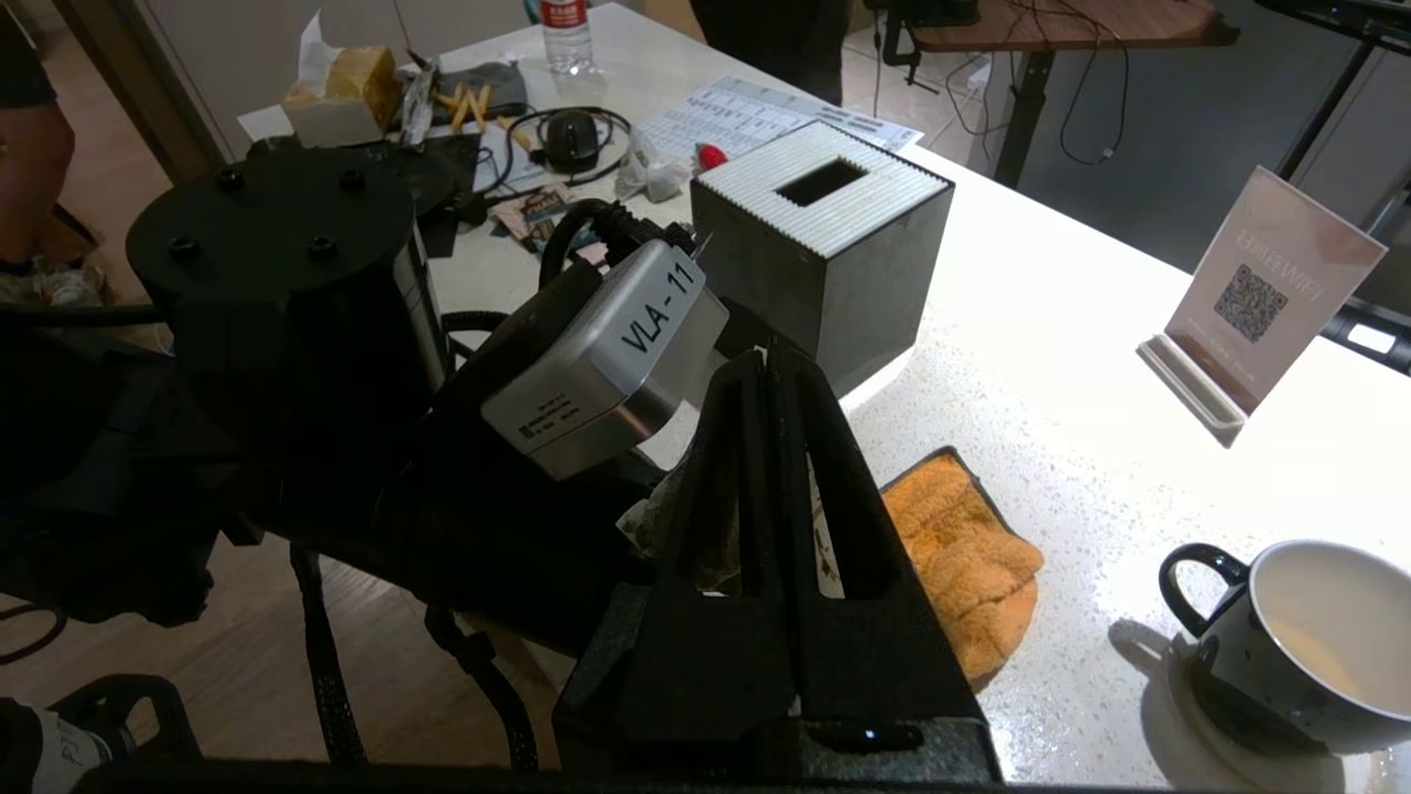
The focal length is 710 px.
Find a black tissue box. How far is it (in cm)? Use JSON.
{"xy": [821, 248], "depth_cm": 45.1}
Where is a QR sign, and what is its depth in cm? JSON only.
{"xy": [1268, 291], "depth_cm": 49.0}
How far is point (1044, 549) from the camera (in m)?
0.476
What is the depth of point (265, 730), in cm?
122.2
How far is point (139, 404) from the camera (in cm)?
21.6
